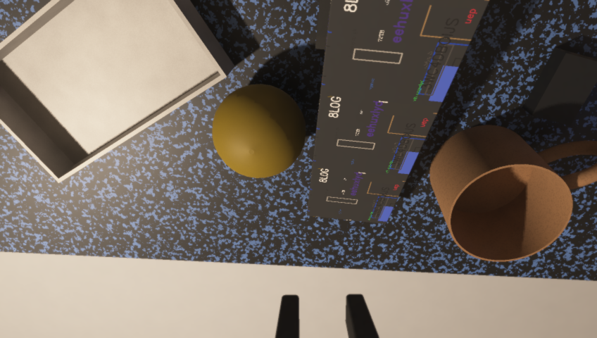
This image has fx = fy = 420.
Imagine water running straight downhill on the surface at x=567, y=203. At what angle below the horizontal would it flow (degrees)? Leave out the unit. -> 89
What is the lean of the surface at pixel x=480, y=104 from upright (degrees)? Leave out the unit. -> 90
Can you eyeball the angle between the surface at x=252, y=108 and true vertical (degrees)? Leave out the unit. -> 40
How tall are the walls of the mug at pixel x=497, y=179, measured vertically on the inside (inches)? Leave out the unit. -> 2.3
